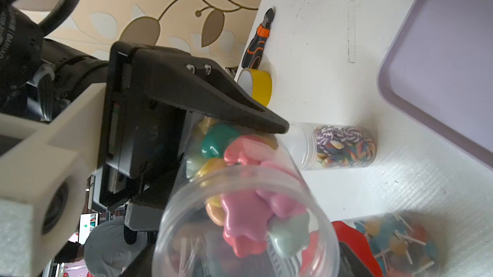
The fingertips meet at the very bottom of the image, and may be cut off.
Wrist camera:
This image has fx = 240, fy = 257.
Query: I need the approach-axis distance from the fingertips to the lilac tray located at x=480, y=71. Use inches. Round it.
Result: Looking down the gripper's axis, the fingertips are behind the lilac tray located at x=480, y=71 by 6 inches.
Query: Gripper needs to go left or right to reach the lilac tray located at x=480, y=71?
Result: To grasp the lilac tray located at x=480, y=71, the jaws have to slide right.
